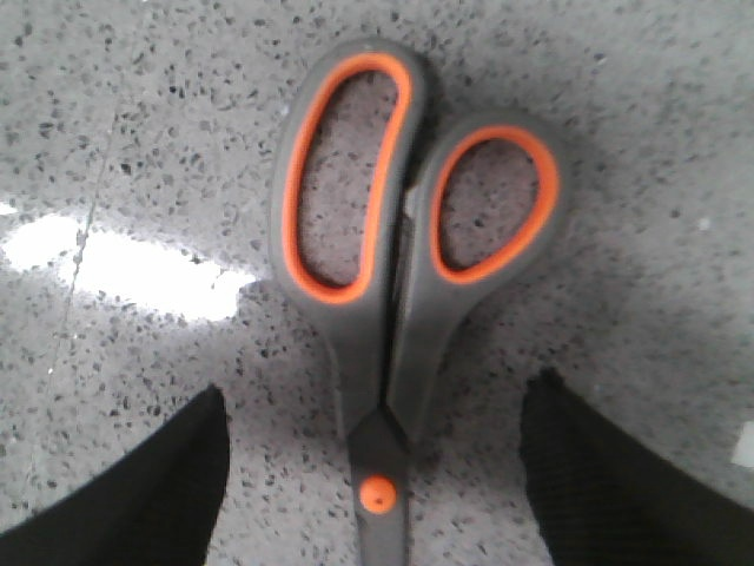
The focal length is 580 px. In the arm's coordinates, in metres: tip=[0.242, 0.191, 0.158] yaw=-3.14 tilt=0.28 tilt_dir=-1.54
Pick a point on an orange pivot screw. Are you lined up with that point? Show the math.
Orange pivot screw: at (377, 494)
Where the gripper would land: (384, 373)
Error right in the image ≈ -0.003 m
Error up in the image ≈ -0.033 m
Image right, in the arm's axes = (cos(yaw), sin(yaw)) = (cos(-3.14), sin(-3.14)) = (-1.000, -0.002)
Image up, in the arm's axes = (-sin(yaw), cos(yaw)) = (0.002, -1.000)
Move = error right × image right + error up × image up = -0.003 × (-1.000, -0.002) + (-0.033) × (0.002, -1.000) = (0.003, 0.033) m
New position = tip + move = (0.242, 0.191) + (0.003, 0.033) = (0.245, 0.224) m
Length of the move = √(0.003² + 0.033²) = 0.033 m
Lined up (within 0.02 m)? 0.033 ≥ 0.02, so no
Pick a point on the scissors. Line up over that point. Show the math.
Scissors: at (354, 342)
Where the gripper would land: (384, 373)
Error right in the image ≈ -0.009 m
Error up in the image ≈ 0.009 m
Image right, in the arm's axes = (cos(yaw), sin(yaw)) = (cos(-3.14), sin(-3.14)) = (-1.000, -0.002)
Image up, in the arm's axes = (-sin(yaw), cos(yaw)) = (0.002, -1.000)
Move = error right × image right + error up × image up = -0.009 × (-1.000, -0.002) + 0.009 × (0.002, -1.000) = (0.009, -0.009) m
New position = tip + move = (0.242, 0.191) + (0.009, -0.009) = (0.251, 0.182) m
Length of the move = √(0.009² + (-0.009)²) = 0.013 m
Lined up already (within 0.02 m)? 0.013 < 0.02, so yes
